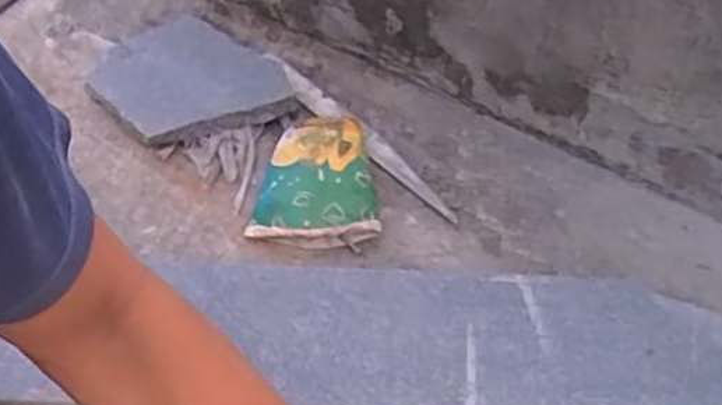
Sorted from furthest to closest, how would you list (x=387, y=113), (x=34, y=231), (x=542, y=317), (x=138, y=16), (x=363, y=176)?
(x=138, y=16), (x=387, y=113), (x=363, y=176), (x=542, y=317), (x=34, y=231)

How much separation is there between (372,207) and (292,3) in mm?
260

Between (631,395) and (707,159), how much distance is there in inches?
7.75

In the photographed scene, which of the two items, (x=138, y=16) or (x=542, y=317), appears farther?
(x=138, y=16)

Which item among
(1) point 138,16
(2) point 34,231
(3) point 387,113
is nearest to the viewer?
(2) point 34,231

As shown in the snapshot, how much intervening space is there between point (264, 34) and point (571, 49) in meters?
0.357

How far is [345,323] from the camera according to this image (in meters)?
0.632

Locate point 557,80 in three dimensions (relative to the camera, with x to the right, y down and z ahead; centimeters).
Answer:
(16.3, -10.1, 68.0)

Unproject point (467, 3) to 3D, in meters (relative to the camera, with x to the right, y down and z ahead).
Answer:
(0.088, -0.165, 0.685)

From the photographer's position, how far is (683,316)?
620 millimetres

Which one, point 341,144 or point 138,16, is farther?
point 138,16

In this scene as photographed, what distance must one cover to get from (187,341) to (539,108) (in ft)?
1.382

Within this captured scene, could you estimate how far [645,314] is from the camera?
0.622 m

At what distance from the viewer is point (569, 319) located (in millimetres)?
621

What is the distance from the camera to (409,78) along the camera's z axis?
798mm

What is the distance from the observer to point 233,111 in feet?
2.489

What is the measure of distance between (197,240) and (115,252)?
0.341 meters

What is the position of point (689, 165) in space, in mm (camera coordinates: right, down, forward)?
(264, -29, 661)

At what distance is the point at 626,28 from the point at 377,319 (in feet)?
0.928

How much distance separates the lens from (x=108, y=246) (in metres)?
0.383

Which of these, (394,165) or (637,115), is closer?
(637,115)

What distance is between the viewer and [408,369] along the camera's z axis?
60.6 centimetres

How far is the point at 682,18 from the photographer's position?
566mm
